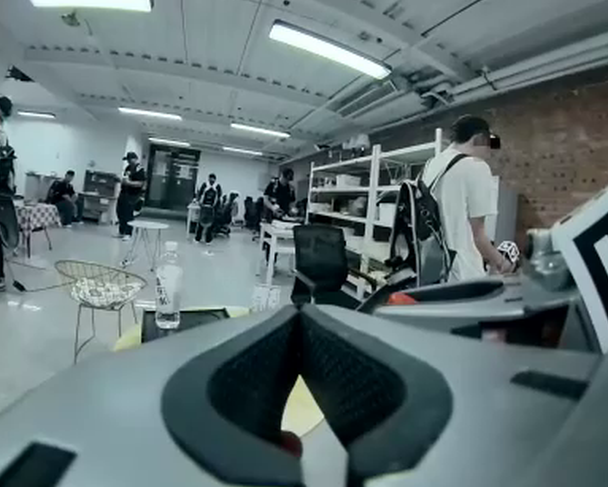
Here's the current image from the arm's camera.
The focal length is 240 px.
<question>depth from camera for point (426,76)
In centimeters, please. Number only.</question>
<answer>231.0</answer>
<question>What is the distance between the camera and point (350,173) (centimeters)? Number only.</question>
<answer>406.4</answer>
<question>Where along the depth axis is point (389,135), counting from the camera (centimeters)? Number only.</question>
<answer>345.3</answer>
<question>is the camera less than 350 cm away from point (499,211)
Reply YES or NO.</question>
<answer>YES.</answer>
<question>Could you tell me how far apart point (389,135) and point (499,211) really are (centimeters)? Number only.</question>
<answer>235.1</answer>
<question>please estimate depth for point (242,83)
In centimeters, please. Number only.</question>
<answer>282.6</answer>
